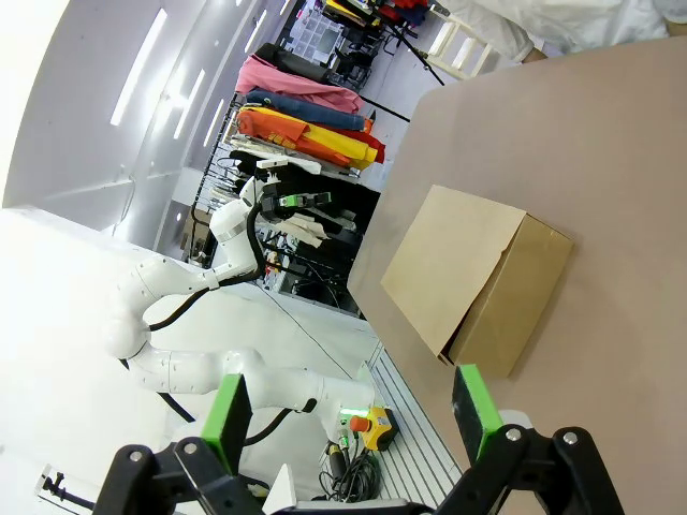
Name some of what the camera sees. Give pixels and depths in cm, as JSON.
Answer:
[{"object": "box", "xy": [474, 279], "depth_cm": 40.8}]

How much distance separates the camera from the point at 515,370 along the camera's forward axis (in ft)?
1.37

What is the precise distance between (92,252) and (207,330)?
0.75 m

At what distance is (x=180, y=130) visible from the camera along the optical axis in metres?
4.97

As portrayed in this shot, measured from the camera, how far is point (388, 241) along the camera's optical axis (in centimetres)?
91.5

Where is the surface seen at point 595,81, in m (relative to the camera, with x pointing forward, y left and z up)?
(0.397, -0.330, 0.243)

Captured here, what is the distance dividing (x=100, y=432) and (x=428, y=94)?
243.7 cm

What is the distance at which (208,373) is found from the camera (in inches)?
36.02

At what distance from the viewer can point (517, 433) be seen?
0.310 feet

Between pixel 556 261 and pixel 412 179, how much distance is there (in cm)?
53.8

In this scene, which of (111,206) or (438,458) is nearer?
(438,458)

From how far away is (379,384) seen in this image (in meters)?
1.00

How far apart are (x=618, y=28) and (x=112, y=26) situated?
2.87m

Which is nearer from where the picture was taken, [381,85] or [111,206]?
[111,206]

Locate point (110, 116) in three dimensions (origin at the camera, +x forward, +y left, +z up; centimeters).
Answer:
(264.8, 193.8, 123.0)

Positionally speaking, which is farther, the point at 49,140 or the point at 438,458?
the point at 49,140

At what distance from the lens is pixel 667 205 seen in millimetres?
276

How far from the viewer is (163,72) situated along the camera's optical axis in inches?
133.45
